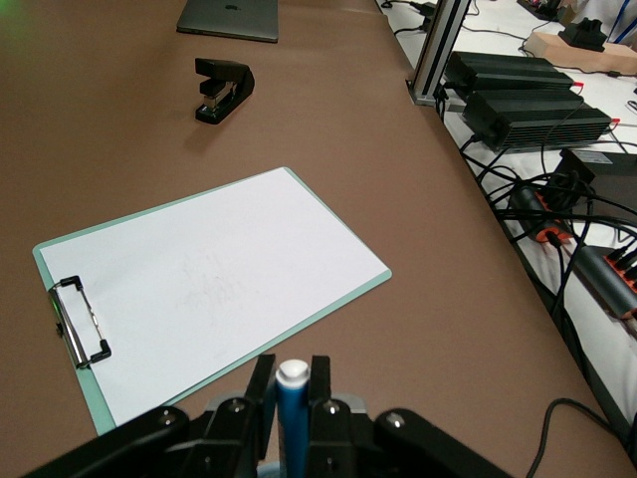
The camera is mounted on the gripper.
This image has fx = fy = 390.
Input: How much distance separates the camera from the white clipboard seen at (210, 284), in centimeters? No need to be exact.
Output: 39 cm.
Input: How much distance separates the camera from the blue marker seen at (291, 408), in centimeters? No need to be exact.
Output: 15 cm.
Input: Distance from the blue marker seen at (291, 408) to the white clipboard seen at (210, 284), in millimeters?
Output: 256 mm.
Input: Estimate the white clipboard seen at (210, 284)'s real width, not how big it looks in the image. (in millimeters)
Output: 310 mm.
